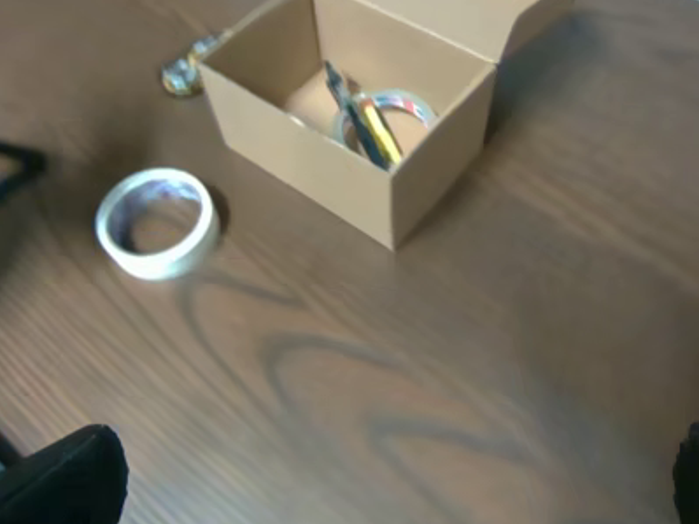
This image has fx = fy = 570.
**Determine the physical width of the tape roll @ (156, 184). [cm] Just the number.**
9.1

